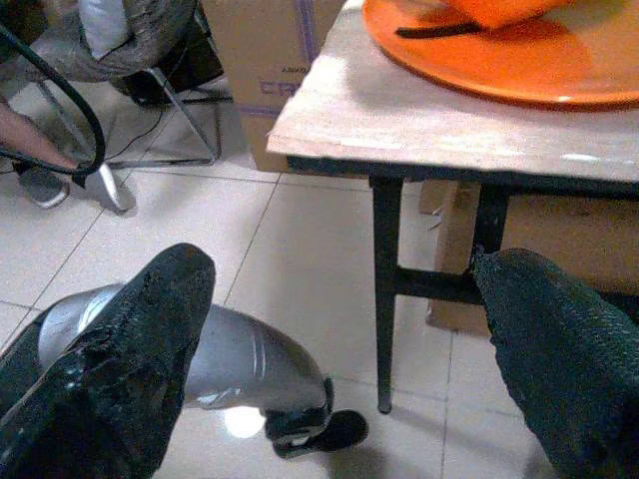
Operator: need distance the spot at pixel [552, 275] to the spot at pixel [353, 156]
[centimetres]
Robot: About 16.4 cm.
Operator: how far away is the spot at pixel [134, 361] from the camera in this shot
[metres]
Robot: About 0.064 m.
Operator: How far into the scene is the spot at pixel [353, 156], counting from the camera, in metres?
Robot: About 0.230 m.
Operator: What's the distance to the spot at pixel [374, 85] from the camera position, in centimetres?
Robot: About 27.1 cm.
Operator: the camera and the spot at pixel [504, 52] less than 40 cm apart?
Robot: Yes.
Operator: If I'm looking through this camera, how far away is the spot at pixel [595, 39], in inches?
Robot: About 10.2 in.
